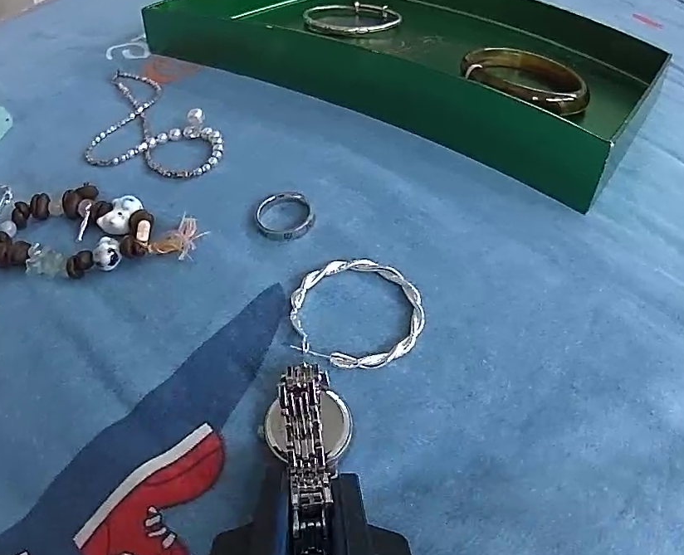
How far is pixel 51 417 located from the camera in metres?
0.13

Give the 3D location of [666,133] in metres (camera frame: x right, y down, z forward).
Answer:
(0.199, -0.096, 0.262)

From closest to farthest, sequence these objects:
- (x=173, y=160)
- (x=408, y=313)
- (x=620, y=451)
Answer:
(x=620, y=451) → (x=408, y=313) → (x=173, y=160)

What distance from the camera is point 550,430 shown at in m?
0.12

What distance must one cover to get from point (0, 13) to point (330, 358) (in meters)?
1.63

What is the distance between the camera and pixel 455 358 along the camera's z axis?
5.51 inches

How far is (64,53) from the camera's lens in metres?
0.35

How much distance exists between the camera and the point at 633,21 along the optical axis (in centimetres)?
50.5

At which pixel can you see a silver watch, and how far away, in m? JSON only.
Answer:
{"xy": [306, 425], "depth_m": 0.120}

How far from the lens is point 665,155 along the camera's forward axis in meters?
0.24

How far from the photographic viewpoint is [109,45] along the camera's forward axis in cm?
34.7

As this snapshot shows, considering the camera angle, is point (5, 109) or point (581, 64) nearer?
point (5, 109)

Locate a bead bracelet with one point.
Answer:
[72, 238]

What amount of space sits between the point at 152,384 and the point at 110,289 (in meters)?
0.04

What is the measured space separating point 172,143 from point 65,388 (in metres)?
0.13

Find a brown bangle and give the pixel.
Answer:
(526,76)

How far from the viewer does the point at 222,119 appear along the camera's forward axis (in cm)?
23.7

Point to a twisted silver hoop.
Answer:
(364, 317)

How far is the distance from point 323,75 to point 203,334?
0.503 feet

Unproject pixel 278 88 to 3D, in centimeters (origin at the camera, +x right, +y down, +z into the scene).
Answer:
(-3.2, -10.2, 25.9)

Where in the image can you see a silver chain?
[155,138]

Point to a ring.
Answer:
(284, 215)

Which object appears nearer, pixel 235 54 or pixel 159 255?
pixel 159 255
